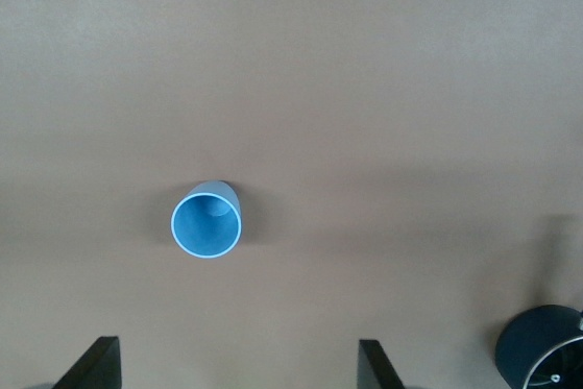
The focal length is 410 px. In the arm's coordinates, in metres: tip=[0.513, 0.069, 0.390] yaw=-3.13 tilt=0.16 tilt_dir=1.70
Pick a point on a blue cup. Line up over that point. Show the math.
Blue cup: pixel (208, 216)
Where the gripper would land: (252, 167)
Gap right in the picture ≈ -0.062 m
Gap up in the picture ≈ -0.064 m
Picture right, in the arm's axes = (cos(yaw), sin(yaw)) = (cos(-3.13), sin(-3.13)) = (-1.000, -0.012)
Picture up, in the arm's axes = (-sin(yaw), cos(yaw)) = (0.012, -1.000)
Move = gap right * picture right + gap up * picture up = -0.062 * (-1.000, -0.012) + (-0.064) * (0.012, -1.000) = (0.061, 0.065) m
Goal = tip + move = (0.513, 0.069) + (0.061, 0.065) = (0.574, 0.134) m
Distance to move = sqrt(0.061^2 + 0.065^2) = 0.089 m
Lined up before the move (within 0.02 m)? 0.089 >= 0.02, so no
